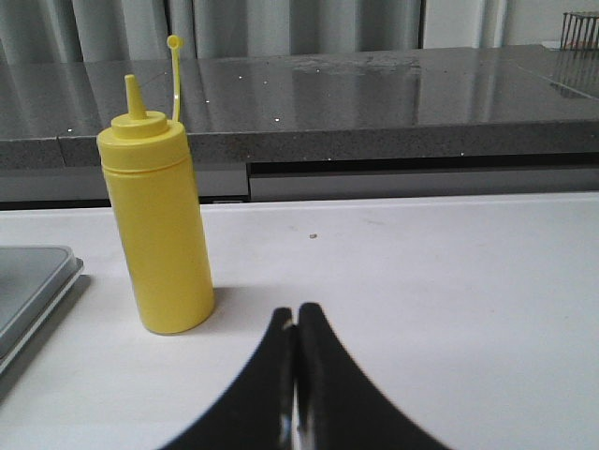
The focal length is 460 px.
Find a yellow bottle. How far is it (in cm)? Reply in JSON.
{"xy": [144, 149], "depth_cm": 29.9}
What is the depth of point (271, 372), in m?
0.082
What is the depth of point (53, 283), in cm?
39.1
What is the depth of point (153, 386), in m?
0.323
